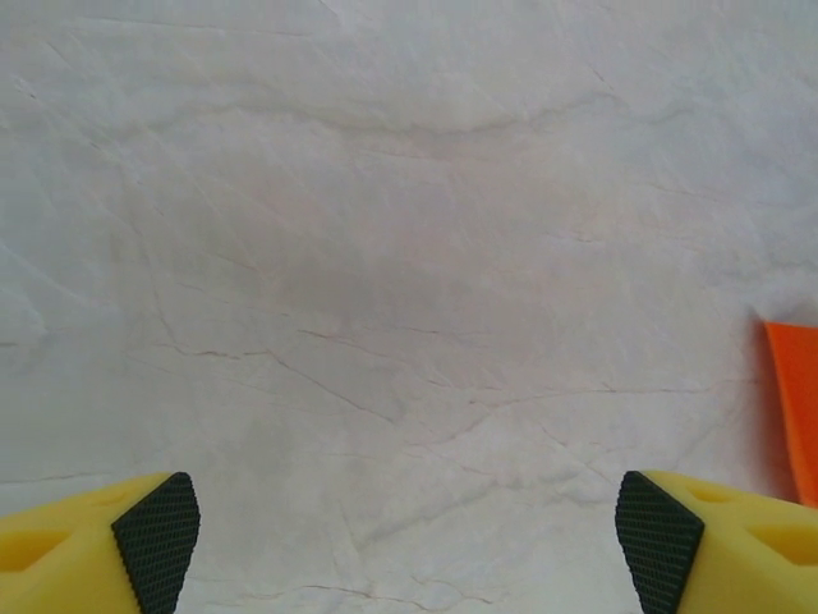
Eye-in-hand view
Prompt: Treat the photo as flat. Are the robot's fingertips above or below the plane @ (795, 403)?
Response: below

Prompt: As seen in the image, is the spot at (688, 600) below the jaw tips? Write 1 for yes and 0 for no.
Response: 1

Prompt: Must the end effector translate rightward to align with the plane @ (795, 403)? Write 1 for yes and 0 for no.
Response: 1

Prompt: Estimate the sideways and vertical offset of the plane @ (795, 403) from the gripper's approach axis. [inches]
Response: right 8.1 in, down 3.4 in

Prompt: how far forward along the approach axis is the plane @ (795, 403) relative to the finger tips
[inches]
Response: 5.7 in

